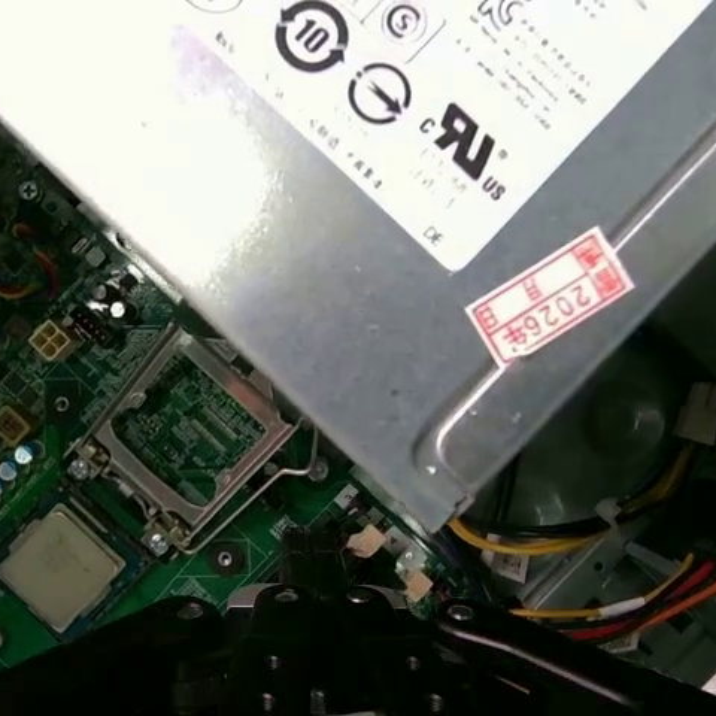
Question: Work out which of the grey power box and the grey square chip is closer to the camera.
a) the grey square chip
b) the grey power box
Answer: b)

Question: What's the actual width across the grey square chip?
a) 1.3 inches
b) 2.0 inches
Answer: a)

